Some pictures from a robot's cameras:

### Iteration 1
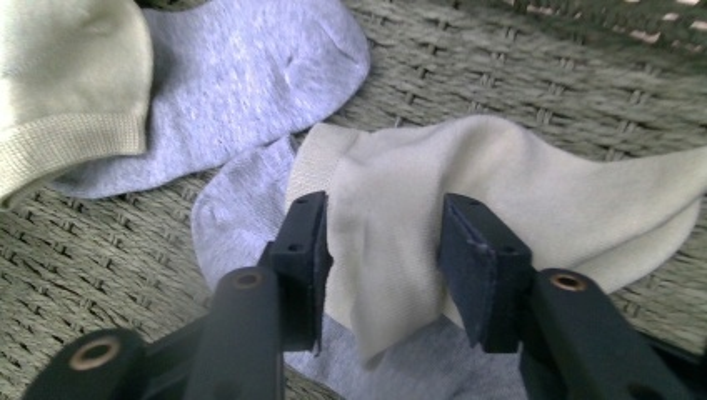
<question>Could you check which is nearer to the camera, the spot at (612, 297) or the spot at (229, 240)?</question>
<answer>The spot at (612, 297)</answer>

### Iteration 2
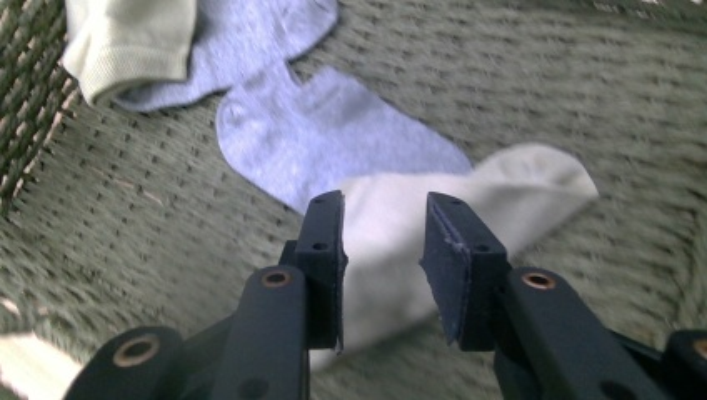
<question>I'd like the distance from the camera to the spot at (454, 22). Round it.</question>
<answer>Approx. 21 centimeters</answer>
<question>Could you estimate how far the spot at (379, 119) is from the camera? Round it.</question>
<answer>Approx. 20 centimeters</answer>
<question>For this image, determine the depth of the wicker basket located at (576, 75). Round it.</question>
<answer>Approx. 18 centimeters</answer>
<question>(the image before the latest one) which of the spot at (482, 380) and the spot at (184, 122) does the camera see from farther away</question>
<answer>The spot at (184, 122)</answer>
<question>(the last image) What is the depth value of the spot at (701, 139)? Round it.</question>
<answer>Approx. 16 centimeters</answer>
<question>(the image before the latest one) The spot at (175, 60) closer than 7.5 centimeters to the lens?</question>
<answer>No</answer>
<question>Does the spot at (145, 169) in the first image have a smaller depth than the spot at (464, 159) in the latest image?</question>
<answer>Yes</answer>
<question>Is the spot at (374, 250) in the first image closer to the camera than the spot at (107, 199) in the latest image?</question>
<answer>Yes</answer>
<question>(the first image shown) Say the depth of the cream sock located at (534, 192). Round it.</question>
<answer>Approx. 11 centimeters</answer>
